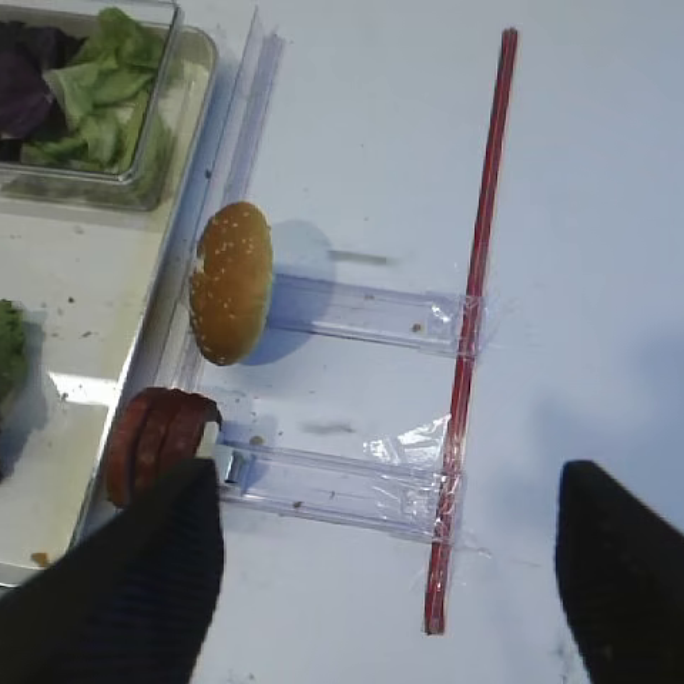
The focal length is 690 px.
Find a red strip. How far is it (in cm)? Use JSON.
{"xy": [438, 576], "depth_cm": 38.3}
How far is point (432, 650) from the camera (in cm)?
37.1
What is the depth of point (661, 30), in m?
0.499
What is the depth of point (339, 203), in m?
0.462
